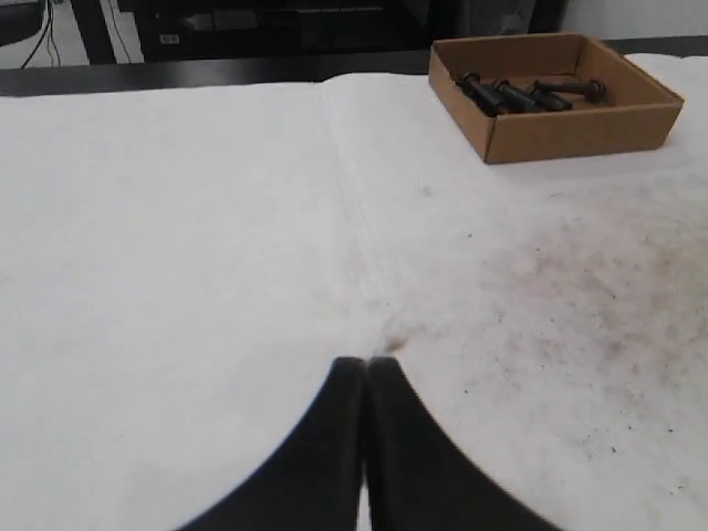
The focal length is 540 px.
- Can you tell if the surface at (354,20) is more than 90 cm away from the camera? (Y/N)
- Y
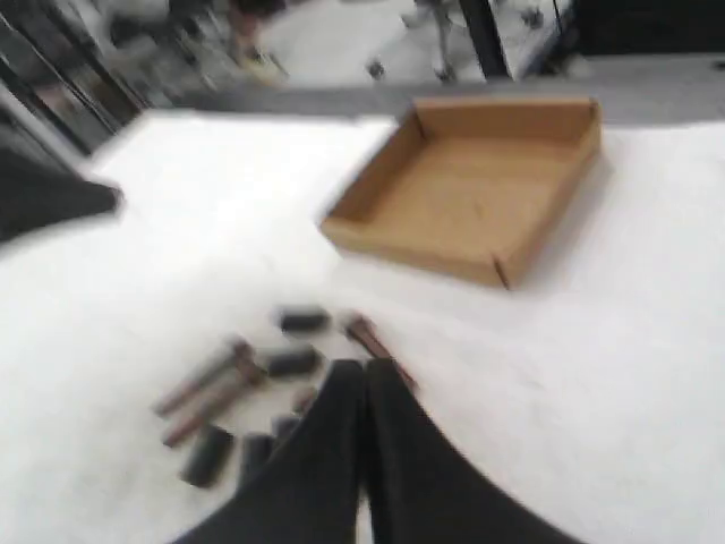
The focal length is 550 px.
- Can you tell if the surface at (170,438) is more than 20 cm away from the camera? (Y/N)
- Y
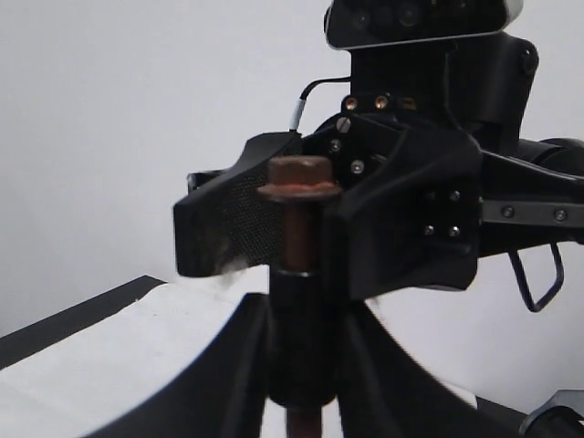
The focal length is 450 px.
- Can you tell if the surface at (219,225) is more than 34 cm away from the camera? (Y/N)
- N
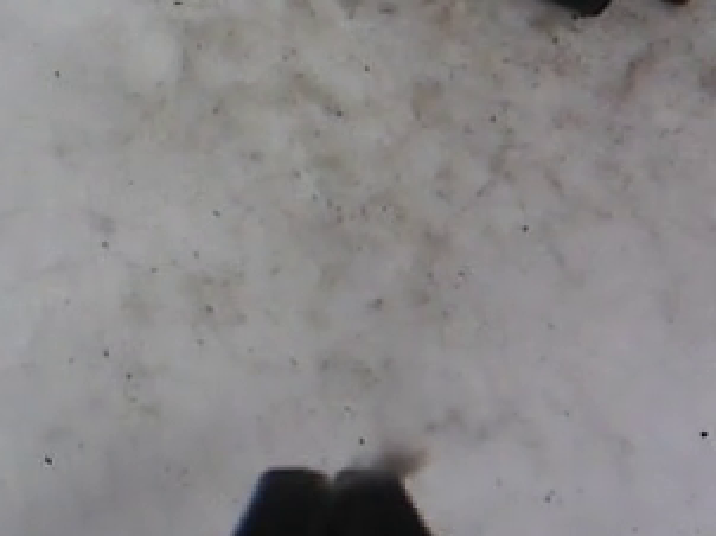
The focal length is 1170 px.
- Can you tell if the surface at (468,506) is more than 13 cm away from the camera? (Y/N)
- Y
